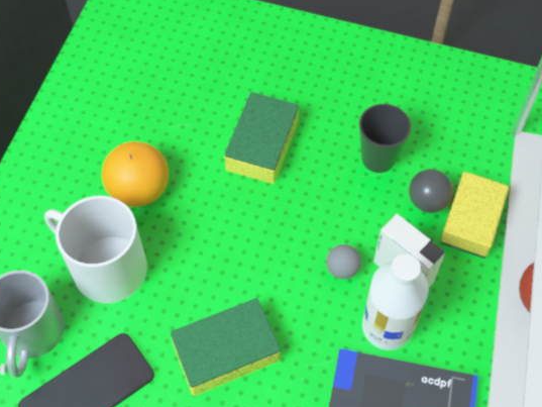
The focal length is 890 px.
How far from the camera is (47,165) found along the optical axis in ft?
3.877

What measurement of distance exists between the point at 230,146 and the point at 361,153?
0.171 m

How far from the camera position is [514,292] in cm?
108.7

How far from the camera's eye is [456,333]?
1068 millimetres

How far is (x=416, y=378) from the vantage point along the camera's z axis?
102.9 centimetres

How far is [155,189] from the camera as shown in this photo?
3.638 ft

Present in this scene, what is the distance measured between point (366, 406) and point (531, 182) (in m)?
0.378

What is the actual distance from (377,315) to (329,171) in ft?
0.838

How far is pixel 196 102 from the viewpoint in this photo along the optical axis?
1229 millimetres

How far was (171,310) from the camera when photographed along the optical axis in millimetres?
1084

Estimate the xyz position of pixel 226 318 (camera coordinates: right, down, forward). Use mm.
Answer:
(-51, 133, 1039)

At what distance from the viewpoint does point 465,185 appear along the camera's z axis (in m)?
1.124

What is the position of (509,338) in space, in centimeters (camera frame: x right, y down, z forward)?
(28.4, 16.1, 105.9)

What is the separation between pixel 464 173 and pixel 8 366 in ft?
1.943

